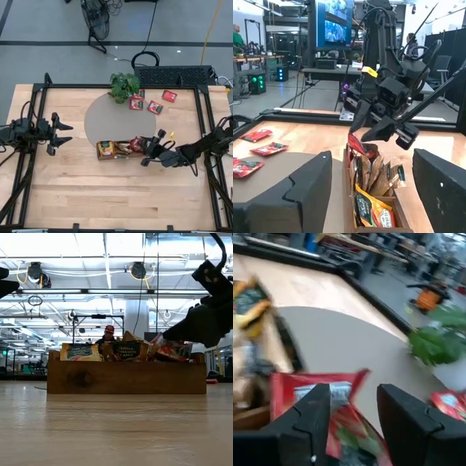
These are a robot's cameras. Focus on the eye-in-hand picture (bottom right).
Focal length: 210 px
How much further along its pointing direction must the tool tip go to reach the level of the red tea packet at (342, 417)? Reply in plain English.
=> The remaining forward travel before the fingers are even with the red tea packet at (342, 417) is 6 mm.
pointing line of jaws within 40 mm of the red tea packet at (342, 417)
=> Yes
